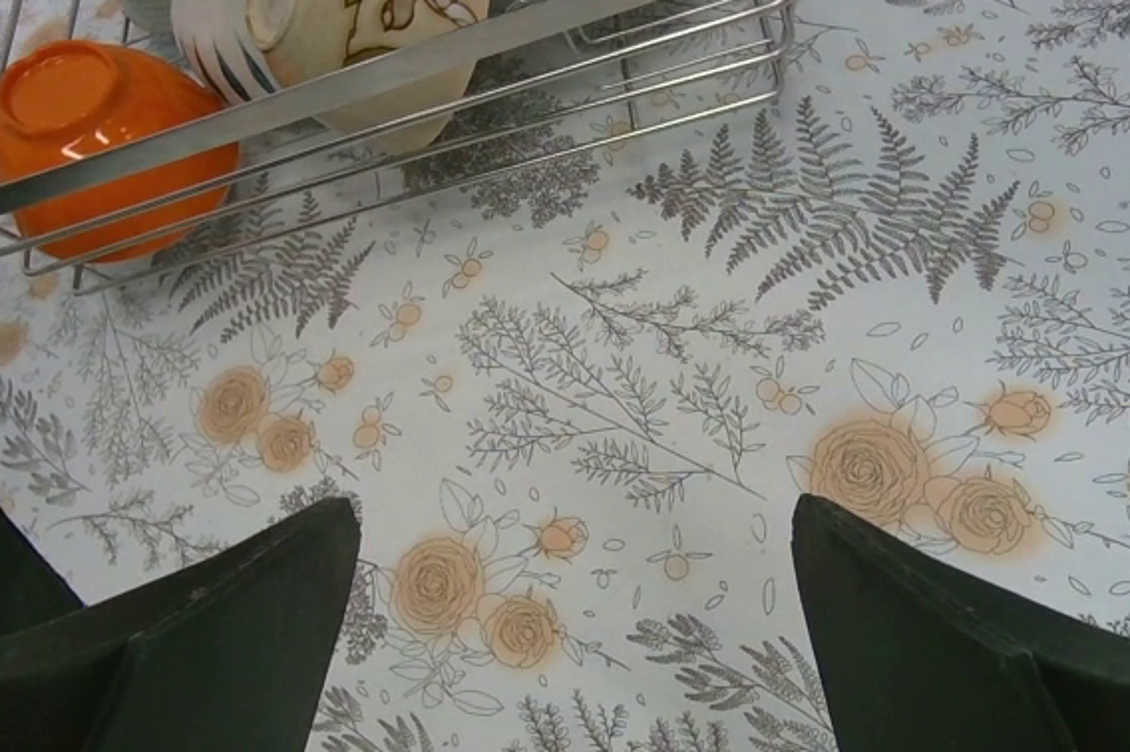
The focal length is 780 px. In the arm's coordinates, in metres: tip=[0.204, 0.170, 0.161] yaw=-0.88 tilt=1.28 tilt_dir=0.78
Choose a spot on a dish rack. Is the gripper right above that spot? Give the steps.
Dish rack: pixel (705, 16)
Spot straight below the gripper: (696, 620)
Error right in the image ≈ 0.022 m
Error up in the image ≈ 0.284 m
Image right, in the arm's axes = (cos(yaw), sin(yaw)) = (cos(-0.88), sin(-0.88)) = (0.637, -0.771)
Image up, in the arm's axes = (-sin(yaw), cos(yaw)) = (0.771, 0.637)
Move = error right * image right + error up * image up = 0.022 * (0.637, -0.771) + 0.284 * (0.771, 0.637) = (0.233, 0.164) m
Goal = tip + move = (0.204, 0.170) + (0.233, 0.164) = (0.437, 0.334) m
Distance to move = sqrt(0.233^2 + 0.164^2) = 0.285 m
Lined up (within 0.02 m)? 0.285 >= 0.02, so no
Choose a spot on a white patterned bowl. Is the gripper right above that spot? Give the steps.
White patterned bowl: pixel (209, 2)
Spot straight below the gripper: (696, 620)
Error right in the image ≈ -0.201 m
Error up in the image ≈ 0.280 m
Image right, in the arm's axes = (cos(yaw), sin(yaw)) = (cos(-0.88), sin(-0.88)) = (0.637, -0.771)
Image up, in the arm's axes = (-sin(yaw), cos(yaw)) = (0.771, 0.637)
Move = error right * image right + error up * image up = -0.201 * (0.637, -0.771) + 0.280 * (0.771, 0.637) = (0.088, 0.333) m
Goal = tip + move = (0.204, 0.170) + (0.088, 0.333) = (0.292, 0.503) m
Distance to move = sqrt(0.088^2 + 0.333^2) = 0.344 m
Lined up (within 0.02 m)? 0.344 >= 0.02, so no
